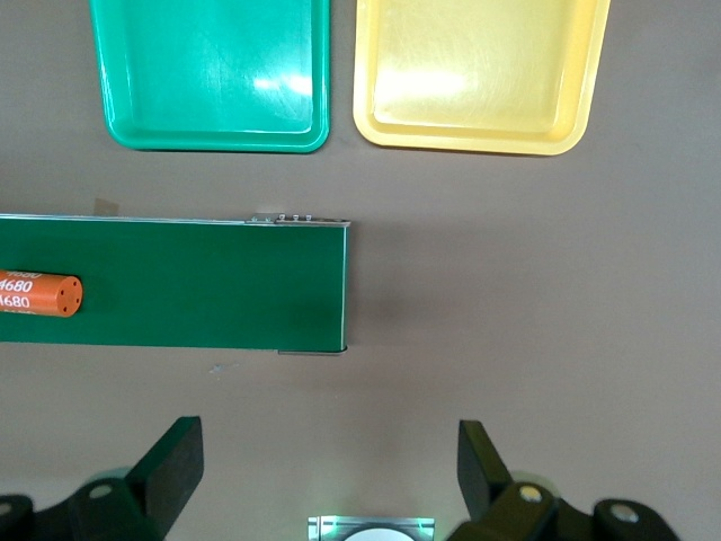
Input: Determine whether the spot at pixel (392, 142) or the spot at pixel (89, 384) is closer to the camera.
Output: Closer: the spot at pixel (392, 142)
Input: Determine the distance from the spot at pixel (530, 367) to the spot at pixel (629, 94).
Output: Around 14.3 in.
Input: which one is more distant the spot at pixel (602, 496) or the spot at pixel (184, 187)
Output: The farther one is the spot at pixel (602, 496).
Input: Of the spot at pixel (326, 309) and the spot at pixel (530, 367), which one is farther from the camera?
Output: The spot at pixel (530, 367), I'd say.
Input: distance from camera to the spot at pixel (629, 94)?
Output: The spot at pixel (629, 94) sits about 19.9 in away.
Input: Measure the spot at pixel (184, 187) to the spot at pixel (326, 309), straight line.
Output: Roughly 9.1 in.
